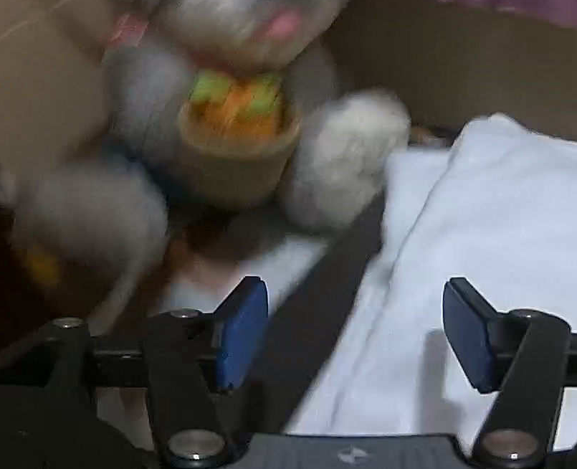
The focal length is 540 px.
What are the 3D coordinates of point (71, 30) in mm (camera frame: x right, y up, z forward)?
(-221, 194, 475)

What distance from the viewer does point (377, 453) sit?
6.5 centimetres

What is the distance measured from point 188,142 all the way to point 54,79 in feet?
0.729

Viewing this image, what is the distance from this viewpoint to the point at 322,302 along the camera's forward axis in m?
0.255

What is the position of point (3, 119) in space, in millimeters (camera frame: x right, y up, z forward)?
(-273, 100, 450)

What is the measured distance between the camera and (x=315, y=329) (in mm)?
243

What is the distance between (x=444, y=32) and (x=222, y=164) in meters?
0.250

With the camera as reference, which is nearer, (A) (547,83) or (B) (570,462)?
(B) (570,462)

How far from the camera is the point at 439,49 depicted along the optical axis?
467 mm

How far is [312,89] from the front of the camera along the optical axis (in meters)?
0.388

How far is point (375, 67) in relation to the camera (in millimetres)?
515

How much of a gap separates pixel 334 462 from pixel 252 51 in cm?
32.9

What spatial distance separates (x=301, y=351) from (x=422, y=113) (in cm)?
36.1

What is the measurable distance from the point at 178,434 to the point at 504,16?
44.8 cm

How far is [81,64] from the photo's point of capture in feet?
1.614

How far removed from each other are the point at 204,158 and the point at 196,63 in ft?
0.245

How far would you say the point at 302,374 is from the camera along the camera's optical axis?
22.5 centimetres

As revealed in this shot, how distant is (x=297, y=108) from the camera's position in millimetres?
376

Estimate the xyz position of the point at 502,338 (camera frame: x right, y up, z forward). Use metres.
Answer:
(0.042, -0.022, 0.101)
